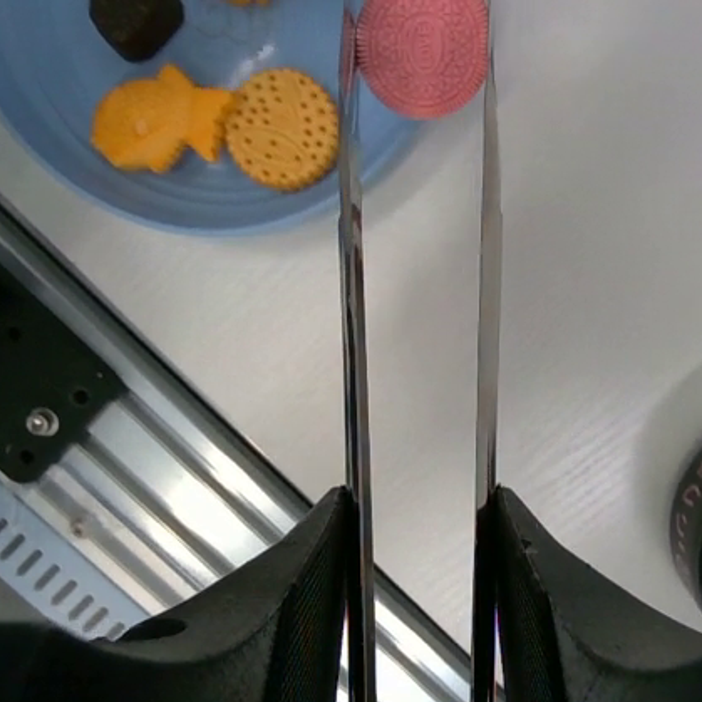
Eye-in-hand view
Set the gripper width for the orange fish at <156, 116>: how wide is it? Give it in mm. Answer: 51 mm or so.
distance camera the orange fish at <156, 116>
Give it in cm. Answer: 25.6 cm or so.
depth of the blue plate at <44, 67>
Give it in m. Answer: The blue plate at <44, 67> sits about 0.266 m away.
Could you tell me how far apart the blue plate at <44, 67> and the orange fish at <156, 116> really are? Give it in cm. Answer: It's about 5.7 cm.
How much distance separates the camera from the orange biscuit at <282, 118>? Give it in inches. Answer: Close to 10.3 in.
